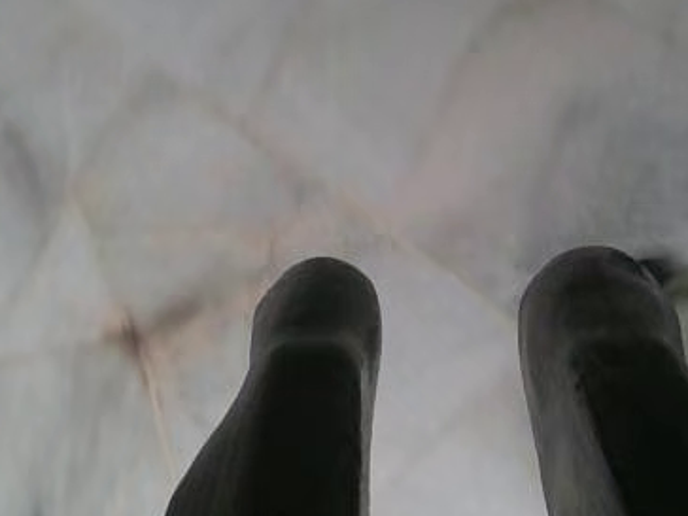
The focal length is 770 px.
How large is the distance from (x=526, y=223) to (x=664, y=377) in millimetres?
521

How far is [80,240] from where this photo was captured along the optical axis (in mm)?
677

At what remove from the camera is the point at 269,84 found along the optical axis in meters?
0.620

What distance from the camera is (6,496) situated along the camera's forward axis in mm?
721

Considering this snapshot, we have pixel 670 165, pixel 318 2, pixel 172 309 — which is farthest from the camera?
pixel 172 309

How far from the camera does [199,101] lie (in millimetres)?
637

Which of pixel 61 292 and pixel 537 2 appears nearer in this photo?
pixel 537 2

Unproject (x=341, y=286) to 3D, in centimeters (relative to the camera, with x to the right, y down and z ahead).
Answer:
(0.0, 0.4, 9.8)

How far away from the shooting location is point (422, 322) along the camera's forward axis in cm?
60.3

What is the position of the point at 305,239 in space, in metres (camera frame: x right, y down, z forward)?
(-0.030, -0.015, 0.622)

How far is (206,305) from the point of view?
65.0cm

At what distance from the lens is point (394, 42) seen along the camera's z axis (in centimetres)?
59.2

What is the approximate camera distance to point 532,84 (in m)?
0.569

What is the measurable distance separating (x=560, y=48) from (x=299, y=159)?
0.215m

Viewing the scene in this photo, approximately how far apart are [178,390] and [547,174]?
350mm

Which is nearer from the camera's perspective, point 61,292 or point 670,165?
point 670,165

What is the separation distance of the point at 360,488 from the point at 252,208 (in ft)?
1.876

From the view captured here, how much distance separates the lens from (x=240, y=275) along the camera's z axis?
640 millimetres

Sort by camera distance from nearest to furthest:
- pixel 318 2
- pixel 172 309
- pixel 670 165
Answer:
pixel 670 165
pixel 318 2
pixel 172 309

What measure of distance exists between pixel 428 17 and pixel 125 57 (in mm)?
252

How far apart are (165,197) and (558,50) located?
0.333m

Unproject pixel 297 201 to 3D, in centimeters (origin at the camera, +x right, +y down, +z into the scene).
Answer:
(-3.6, -4.5, 62.1)

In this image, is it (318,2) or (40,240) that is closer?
(318,2)
